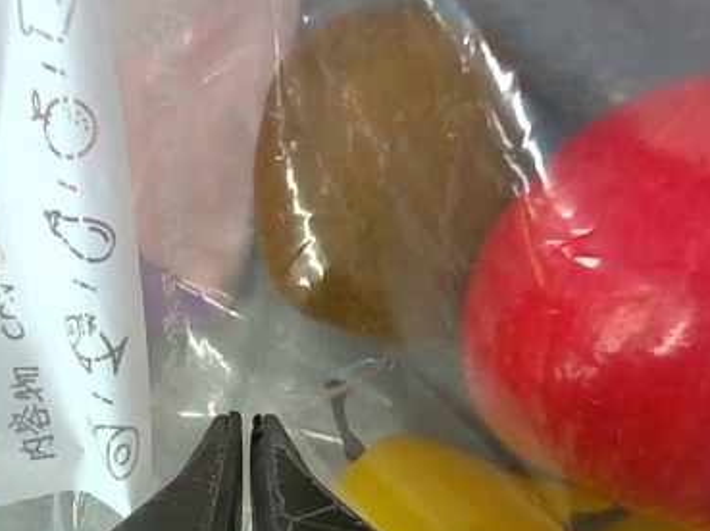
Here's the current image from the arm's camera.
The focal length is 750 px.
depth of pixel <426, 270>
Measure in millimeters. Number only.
161

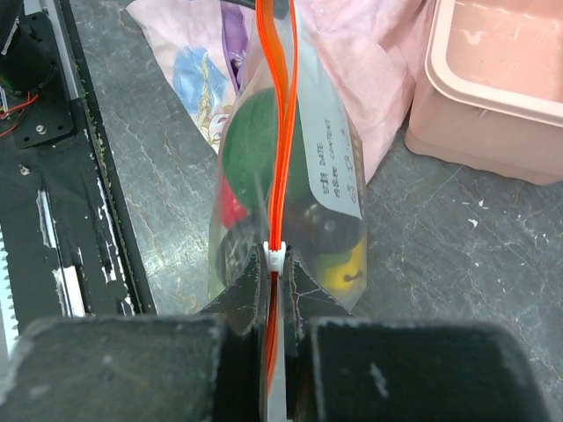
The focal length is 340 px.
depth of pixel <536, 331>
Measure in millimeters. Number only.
340

